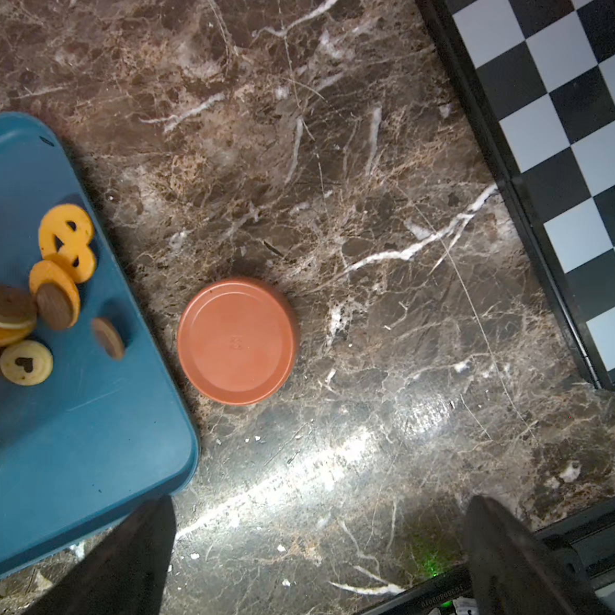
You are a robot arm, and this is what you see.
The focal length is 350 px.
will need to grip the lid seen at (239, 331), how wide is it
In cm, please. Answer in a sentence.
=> I'd estimate 8.0 cm.
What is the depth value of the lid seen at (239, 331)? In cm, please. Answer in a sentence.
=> That's 23.5 cm.
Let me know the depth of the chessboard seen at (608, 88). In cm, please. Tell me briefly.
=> Around 20.8 cm.
